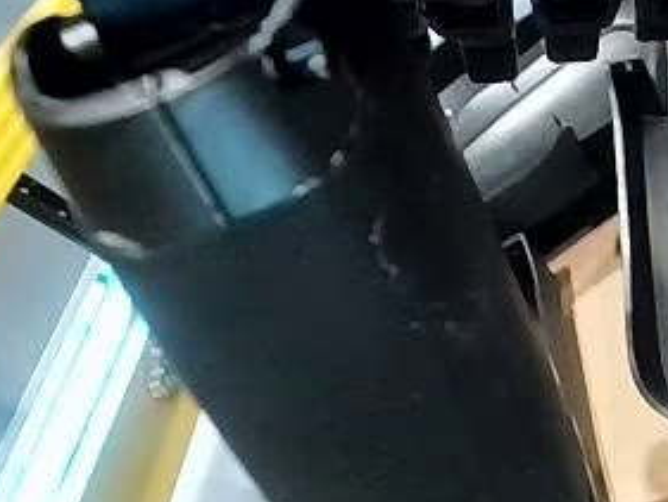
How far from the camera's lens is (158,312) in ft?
0.23

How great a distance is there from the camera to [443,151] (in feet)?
0.23

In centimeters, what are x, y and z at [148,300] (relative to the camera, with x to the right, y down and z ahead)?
(-1.6, 0.4, 7.0)

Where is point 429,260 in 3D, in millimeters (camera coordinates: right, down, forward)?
(9, 1, 68)

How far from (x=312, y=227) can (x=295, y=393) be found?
1.8 centimetres

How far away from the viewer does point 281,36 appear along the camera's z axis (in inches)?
2.23

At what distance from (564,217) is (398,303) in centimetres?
25.1

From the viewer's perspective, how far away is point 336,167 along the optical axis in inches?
2.38

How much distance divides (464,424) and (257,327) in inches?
0.95

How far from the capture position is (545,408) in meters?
0.08

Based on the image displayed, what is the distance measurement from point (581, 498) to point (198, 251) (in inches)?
2.24

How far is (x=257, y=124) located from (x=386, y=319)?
0.02m

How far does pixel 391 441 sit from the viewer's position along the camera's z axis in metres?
0.07

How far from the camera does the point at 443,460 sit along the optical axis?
7.4cm

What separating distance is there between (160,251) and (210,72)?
0.02 meters

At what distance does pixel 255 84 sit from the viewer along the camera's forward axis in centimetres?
5.6

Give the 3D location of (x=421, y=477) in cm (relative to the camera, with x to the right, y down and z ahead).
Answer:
(0.9, 2.4, 7.4)

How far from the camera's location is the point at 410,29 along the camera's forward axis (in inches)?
2.81
